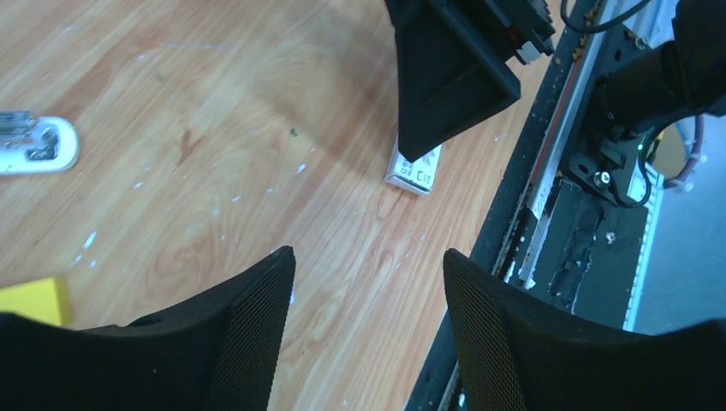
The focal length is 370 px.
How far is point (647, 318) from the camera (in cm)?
31.7
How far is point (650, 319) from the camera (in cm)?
31.8
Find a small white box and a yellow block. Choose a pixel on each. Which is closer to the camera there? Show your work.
Small white box: pixel (409, 175), depth ≈ 25.4 cm
Yellow block: pixel (36, 299), depth ≈ 17.7 cm
Comparison: 17.7 < 25.4
Answer: yellow block
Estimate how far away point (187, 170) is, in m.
0.224
